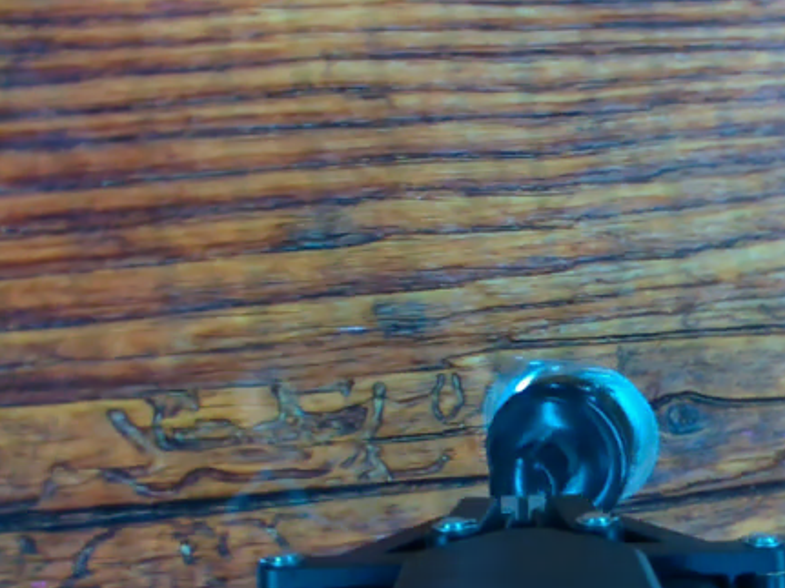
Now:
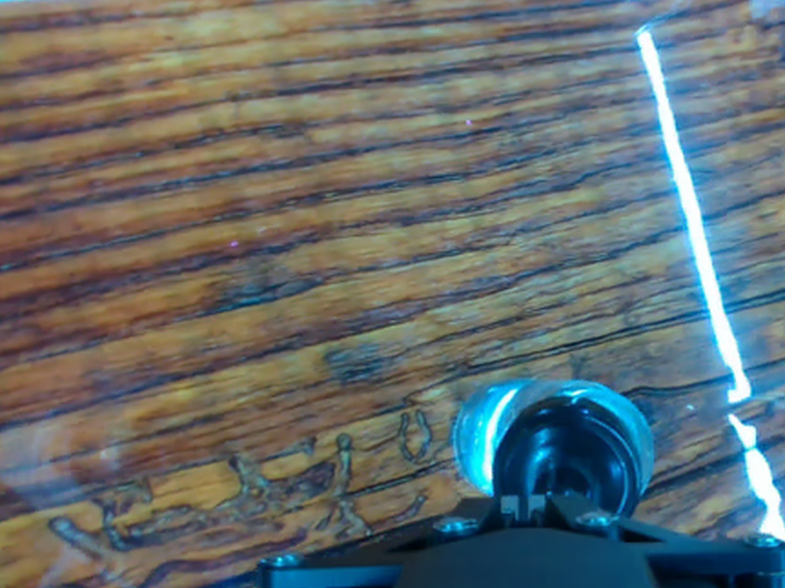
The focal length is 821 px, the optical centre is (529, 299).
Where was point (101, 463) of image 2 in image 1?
[159, 368]
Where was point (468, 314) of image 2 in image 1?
[519, 289]
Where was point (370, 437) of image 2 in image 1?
[405, 390]
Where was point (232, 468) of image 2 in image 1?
[273, 395]
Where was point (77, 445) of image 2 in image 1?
[141, 348]
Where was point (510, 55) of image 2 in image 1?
[604, 42]
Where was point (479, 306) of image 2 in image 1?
[531, 284]
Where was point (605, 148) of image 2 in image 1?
[690, 145]
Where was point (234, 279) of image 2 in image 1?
[301, 223]
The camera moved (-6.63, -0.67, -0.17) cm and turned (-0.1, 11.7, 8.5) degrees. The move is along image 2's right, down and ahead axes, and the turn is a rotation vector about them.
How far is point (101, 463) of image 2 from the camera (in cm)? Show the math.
Same point in image 1: (159, 368)
Lens distortion: small
Corrected for the turn = (159, 368) rotated by (0.1, -11.7, -8.5) degrees = (-49, 449)
Parallax in x = -49 - 101 = -150 px
Pixels from centre = -49 - 529 = -578 px
Depth = (focal length * move right - pixels from centre * move ahead) / parallax = (821 * (-6.63) - (-578) * (-0.17)) / (-150) = (-5443.23 - 98.26) / (-150) = -5541.49 / (-150) = 36.9 cm
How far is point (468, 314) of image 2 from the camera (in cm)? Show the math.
Same point in image 1: (519, 289)
Lens distortion: small
Corrected for the turn = (519, 289) rotated by (0.1, -11.7, -8.5) degrees = (348, 302)
Parallax in x = 348 - 468 = -120 px
Pixels from centre = 348 - 529 = -181 px
Depth = (focal length * move right - pixels from centre * move ahead) / parallax = (821 * (-6.63) - (-181) * (-0.17)) / (-120) = (-5443.23 - 30.77) / (-120) = -5474 / (-120) = 45.6 cm
